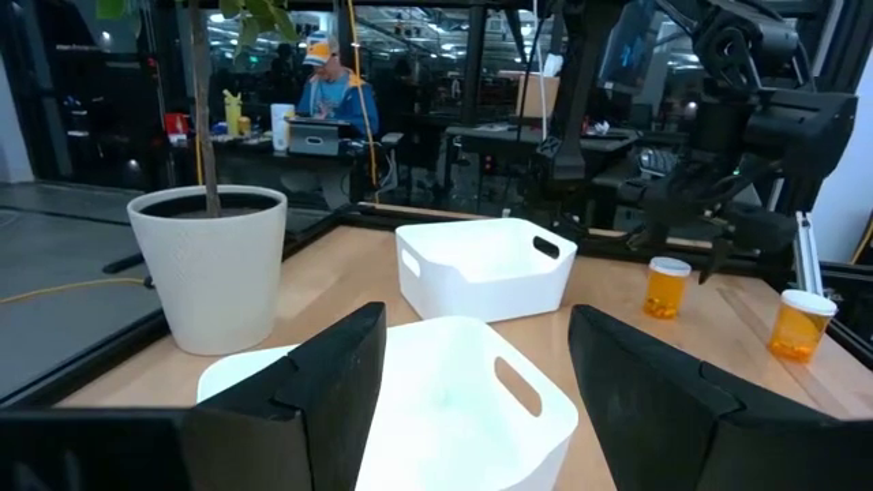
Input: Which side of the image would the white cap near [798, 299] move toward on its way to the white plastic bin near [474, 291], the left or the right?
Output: Left
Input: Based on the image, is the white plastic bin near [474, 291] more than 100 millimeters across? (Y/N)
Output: Y
